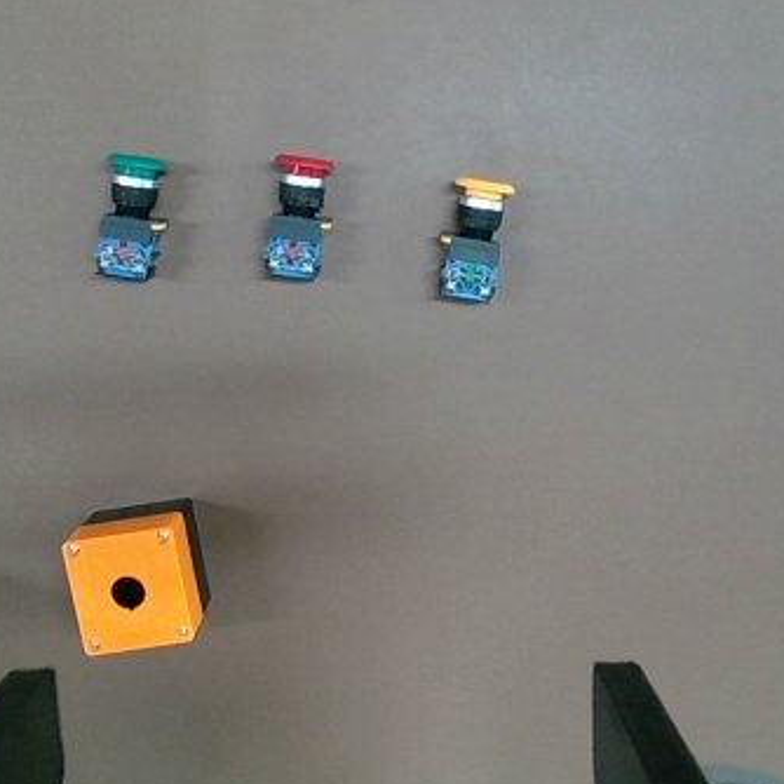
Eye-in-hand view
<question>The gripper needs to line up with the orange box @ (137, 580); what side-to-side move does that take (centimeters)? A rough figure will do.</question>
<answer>14 cm to the left.</answer>
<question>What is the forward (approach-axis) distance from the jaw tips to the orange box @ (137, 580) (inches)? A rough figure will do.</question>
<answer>16 in.</answer>
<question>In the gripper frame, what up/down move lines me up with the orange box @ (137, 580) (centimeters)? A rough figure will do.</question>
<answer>13 cm down.</answer>
